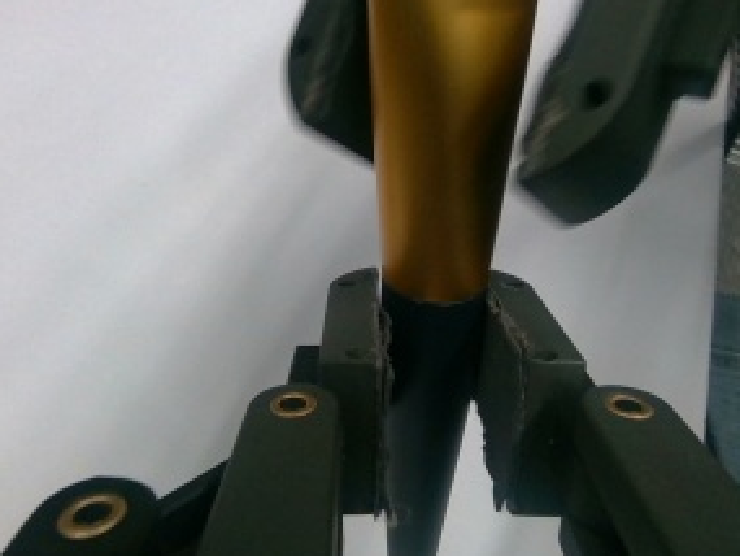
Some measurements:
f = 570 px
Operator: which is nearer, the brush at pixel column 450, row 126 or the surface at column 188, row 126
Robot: Should be the brush at pixel column 450, row 126.
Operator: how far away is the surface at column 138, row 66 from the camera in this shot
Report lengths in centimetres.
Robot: Maybe 34.6 cm.
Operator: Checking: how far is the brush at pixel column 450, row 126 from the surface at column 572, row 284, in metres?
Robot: Around 0.206 m, point to point.
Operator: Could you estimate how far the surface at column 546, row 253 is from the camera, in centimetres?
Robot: It's 27.0 cm away.
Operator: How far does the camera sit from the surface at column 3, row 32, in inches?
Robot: 14.3 in or so.
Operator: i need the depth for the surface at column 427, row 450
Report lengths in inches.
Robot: 4.1 in.
